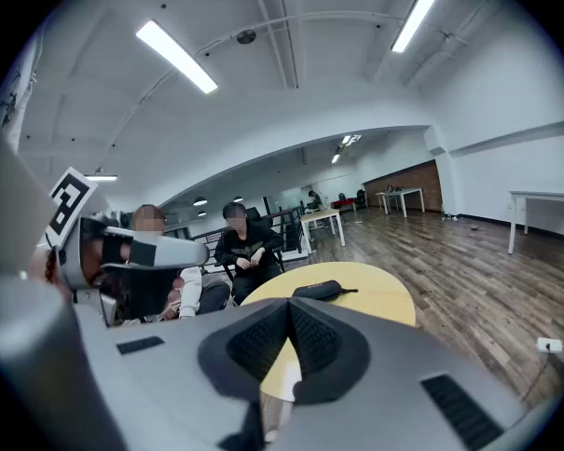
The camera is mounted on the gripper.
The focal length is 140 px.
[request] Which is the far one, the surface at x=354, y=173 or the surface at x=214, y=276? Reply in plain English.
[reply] I'd go with the surface at x=354, y=173.
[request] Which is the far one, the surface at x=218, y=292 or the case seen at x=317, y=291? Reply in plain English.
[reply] I'd go with the surface at x=218, y=292.
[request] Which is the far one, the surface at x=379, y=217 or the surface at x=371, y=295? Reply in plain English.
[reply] I'd go with the surface at x=379, y=217.
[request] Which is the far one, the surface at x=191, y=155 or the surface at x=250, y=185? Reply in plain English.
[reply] I'd go with the surface at x=250, y=185.
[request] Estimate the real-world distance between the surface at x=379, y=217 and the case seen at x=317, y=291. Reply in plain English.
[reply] 16 feet or so.
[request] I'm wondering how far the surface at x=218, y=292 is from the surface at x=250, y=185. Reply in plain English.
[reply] Roughly 18 feet in a straight line.
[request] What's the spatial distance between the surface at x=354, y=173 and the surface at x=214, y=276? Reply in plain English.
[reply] Roughly 23 feet.
